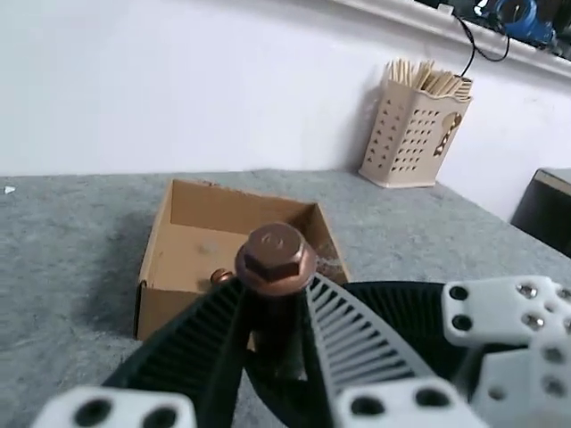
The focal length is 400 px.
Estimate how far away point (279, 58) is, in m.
0.519
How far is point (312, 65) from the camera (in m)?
0.552
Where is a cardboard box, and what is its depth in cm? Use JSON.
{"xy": [205, 220], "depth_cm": 40.1}
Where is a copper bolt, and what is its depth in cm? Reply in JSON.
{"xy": [277, 262], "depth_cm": 10.0}
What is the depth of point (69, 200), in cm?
40.0
